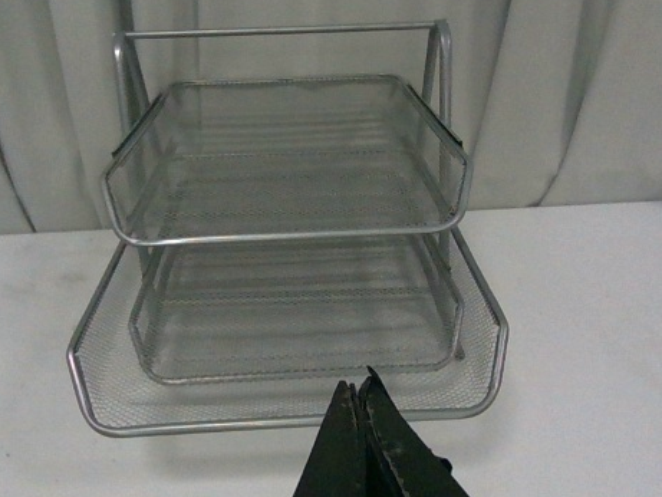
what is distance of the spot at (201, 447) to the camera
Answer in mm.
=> About 433 millimetres.
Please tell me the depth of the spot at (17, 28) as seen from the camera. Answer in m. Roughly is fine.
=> About 0.59 metres.
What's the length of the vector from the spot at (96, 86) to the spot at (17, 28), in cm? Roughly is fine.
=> About 10 centimetres.
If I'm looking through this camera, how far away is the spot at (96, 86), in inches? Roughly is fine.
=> About 24 inches.
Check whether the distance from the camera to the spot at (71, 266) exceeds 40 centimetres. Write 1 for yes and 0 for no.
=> 1
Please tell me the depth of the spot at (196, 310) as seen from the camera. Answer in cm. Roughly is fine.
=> About 58 centimetres.
